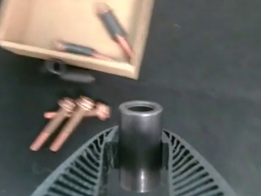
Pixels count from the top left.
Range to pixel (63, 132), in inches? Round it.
approx. 13 in

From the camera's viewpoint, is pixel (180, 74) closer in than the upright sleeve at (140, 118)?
no

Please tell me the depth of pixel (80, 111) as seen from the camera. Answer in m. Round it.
approx. 0.32 m

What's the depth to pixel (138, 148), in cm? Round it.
approx. 12 cm

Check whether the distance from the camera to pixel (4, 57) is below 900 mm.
yes

